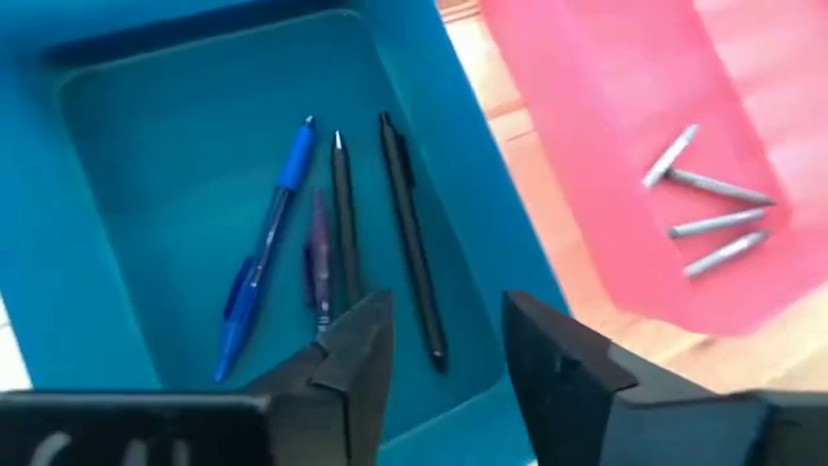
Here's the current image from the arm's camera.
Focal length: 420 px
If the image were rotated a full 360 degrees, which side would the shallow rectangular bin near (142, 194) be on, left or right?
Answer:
Left
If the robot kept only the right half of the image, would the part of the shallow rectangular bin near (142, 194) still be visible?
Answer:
No
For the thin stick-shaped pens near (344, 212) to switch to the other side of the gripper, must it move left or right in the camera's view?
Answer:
Right
